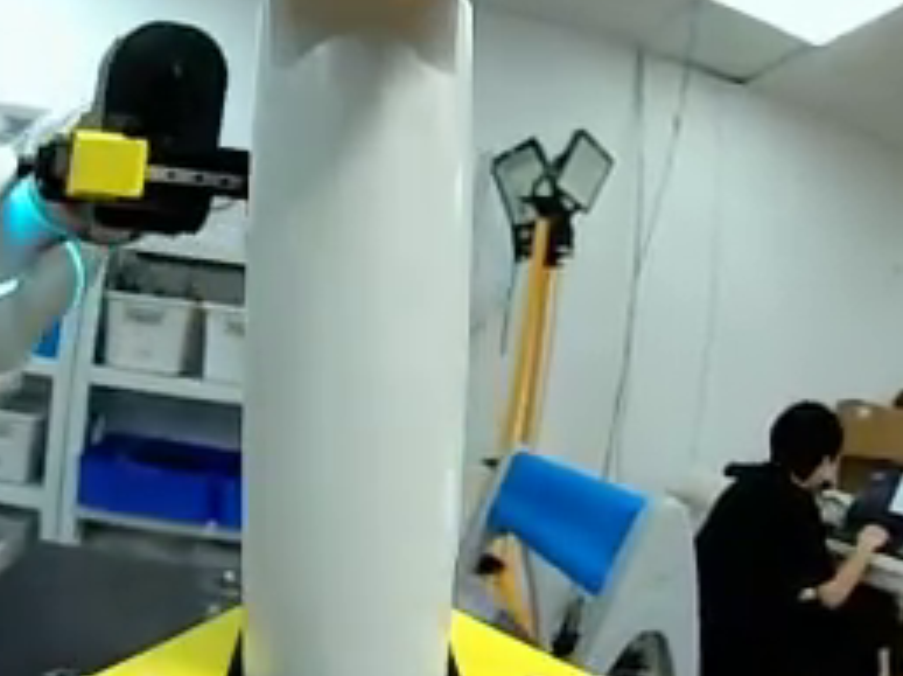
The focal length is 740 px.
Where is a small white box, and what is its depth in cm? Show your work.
Location: (148, 327)
Edges: (106, 334), (197, 334)
Size in the image = 197 - 106 = 91 px
Physical size ≈ 28.6 cm
Distance = focal length · physical size / size in the image = 740 · 28.6 / 91 = 232.6 cm
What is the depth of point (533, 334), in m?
2.233
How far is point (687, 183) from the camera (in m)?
2.964
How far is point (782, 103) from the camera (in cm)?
305.0
